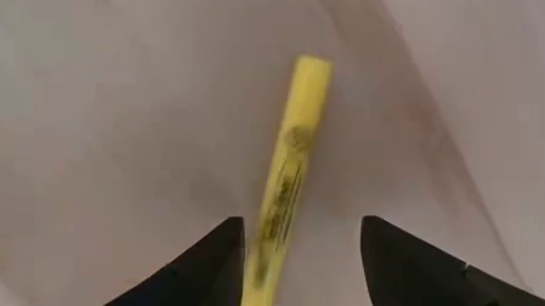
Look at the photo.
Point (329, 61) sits 0.11 meters from the camera.
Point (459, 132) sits 0.11 meters from the camera.
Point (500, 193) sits 0.12 meters from the camera.
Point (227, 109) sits 0.11 meters from the camera.
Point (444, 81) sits 0.11 meters from the camera.
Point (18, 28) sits 0.10 meters from the camera.
